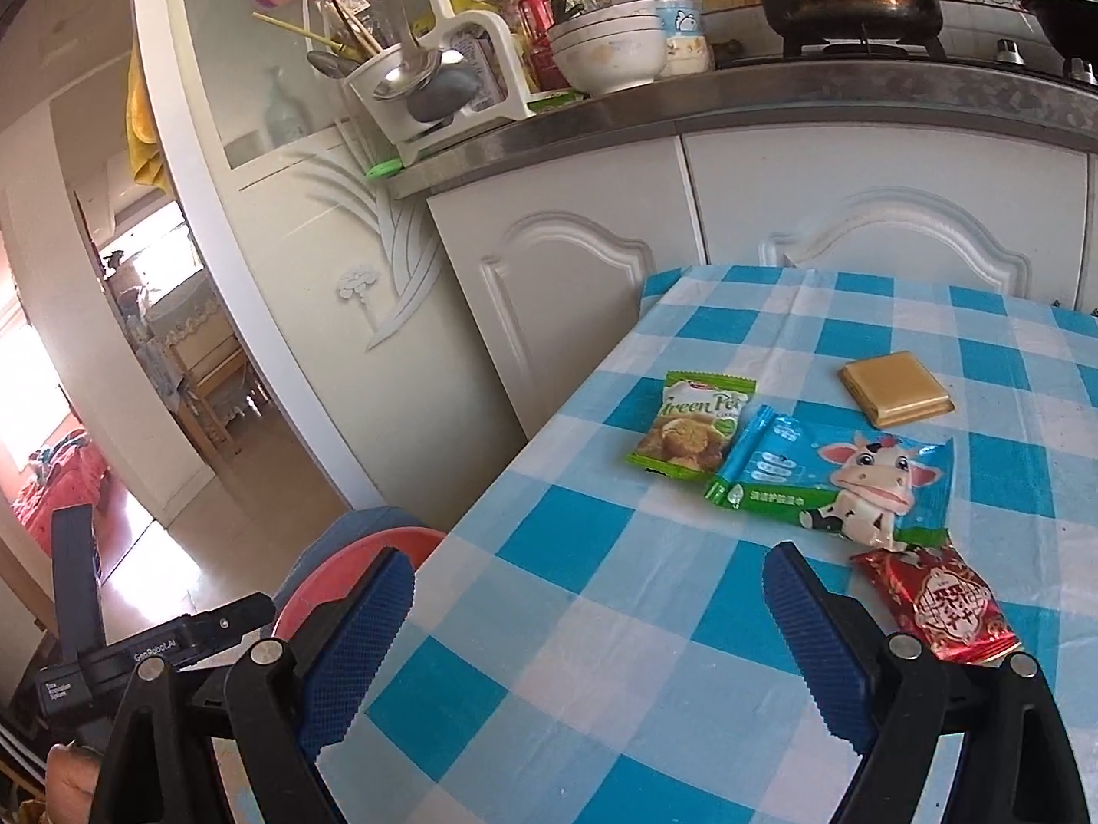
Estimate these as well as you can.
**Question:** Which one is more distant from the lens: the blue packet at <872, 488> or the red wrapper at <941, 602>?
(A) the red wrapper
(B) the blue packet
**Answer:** B

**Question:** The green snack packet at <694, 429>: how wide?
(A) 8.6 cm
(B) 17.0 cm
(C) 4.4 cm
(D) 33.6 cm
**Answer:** C

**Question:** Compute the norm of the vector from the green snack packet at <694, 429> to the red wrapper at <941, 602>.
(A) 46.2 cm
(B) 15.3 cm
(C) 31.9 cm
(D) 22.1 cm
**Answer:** B

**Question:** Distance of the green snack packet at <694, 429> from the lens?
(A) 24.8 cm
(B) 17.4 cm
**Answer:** A

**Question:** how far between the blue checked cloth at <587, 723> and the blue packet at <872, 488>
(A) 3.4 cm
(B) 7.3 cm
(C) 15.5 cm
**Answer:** C

